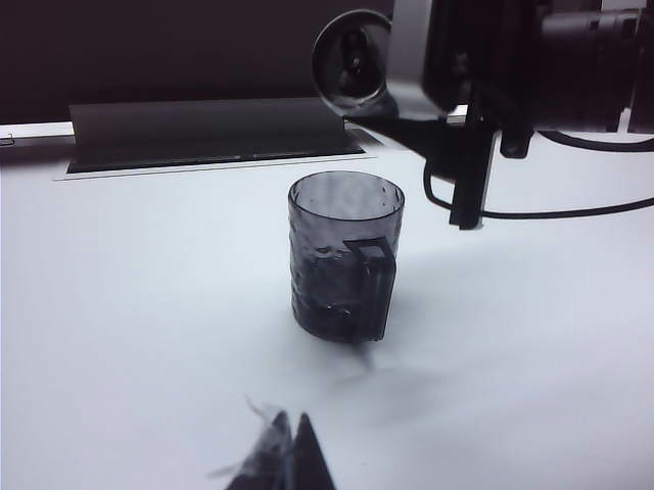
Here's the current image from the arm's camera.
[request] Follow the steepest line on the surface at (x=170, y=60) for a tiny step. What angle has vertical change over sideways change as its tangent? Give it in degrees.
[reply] 89
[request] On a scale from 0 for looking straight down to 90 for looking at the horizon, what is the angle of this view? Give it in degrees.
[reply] 58
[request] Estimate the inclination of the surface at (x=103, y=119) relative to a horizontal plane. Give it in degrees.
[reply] 84
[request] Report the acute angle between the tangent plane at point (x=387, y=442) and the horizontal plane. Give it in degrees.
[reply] 0
